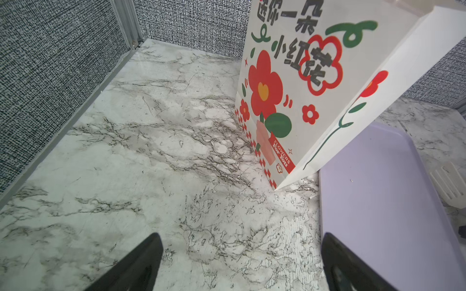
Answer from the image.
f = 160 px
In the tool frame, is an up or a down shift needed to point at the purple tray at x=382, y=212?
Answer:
down
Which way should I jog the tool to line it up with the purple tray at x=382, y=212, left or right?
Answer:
right
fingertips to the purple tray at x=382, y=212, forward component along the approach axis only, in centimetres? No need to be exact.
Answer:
17
